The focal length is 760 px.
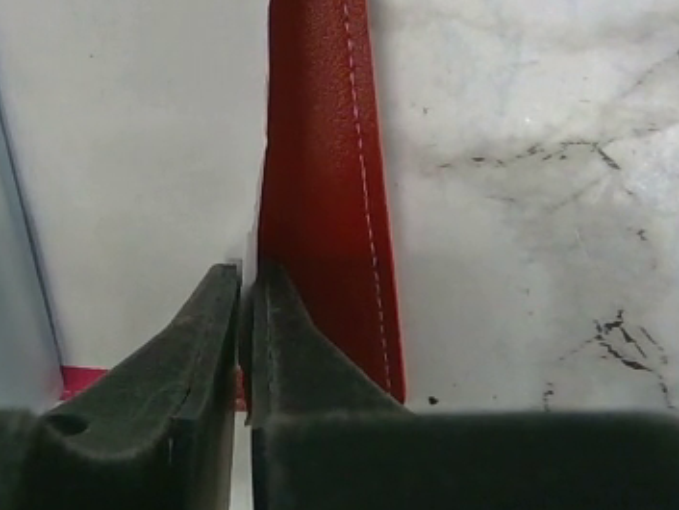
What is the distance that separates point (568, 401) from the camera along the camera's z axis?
0.151 meters

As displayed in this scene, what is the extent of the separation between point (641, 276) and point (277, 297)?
65mm

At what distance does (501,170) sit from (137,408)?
81 mm

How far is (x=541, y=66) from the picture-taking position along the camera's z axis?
12.8cm

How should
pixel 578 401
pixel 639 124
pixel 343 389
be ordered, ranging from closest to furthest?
pixel 343 389 → pixel 639 124 → pixel 578 401

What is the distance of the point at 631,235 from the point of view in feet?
0.447

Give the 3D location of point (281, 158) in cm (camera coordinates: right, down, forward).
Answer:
(-1.1, -1.8, 14.1)

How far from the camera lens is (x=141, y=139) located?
0.474 feet

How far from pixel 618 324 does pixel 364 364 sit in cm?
4.8

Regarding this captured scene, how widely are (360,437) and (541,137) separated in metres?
0.108

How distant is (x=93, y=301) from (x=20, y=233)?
0.021 metres

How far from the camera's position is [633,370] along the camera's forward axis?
0.480ft

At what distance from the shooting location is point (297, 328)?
109 mm

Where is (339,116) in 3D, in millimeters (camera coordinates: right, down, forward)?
(0, -25, 136)

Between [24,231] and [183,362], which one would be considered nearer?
[183,362]

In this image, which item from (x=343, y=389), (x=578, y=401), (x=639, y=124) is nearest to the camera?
(x=343, y=389)

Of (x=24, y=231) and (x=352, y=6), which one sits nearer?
(x=352, y=6)

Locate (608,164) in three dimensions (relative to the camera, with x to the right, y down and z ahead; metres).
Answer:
(0.046, -0.016, 0.132)

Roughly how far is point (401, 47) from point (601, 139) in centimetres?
3.8

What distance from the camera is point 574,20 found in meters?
0.124

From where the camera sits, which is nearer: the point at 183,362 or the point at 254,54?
the point at 183,362

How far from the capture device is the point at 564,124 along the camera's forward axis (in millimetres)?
131

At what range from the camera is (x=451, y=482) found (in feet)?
0.110
